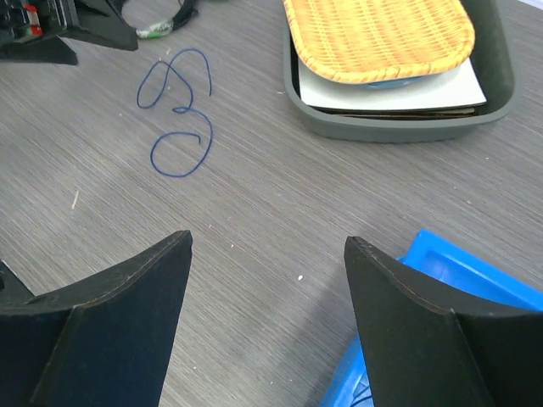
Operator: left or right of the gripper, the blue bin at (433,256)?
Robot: right
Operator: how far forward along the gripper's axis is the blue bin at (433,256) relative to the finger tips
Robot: 4.4cm
